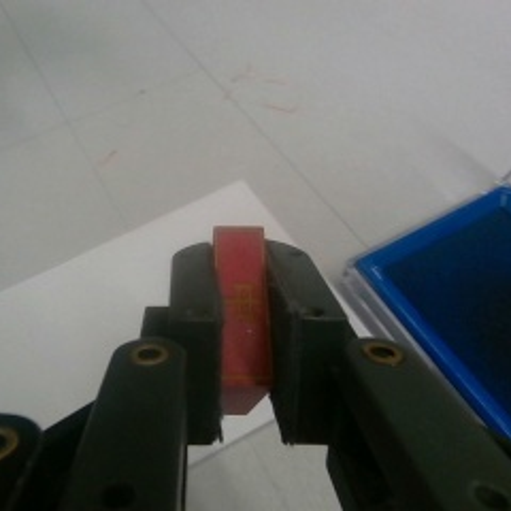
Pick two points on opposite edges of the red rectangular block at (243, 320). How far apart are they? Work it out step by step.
True size ≈ 4.0 cm
Edge pixels: (238, 228), (248, 411)
Size in the image = √((248 - 238)² + (411 - 228)²) = 183 px
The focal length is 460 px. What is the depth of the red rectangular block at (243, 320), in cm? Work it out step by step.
Depth = focal length · true size / size in the image = 460 · 4.0 / 183 = 10.1 cm
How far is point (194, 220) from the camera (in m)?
0.228
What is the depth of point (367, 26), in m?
0.302
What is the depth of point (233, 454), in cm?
16.9
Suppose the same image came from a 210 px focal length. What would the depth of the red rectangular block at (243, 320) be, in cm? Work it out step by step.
Depth = focal length · true size / size in the image = 210 · 4.0 / 183 = 4.6 cm
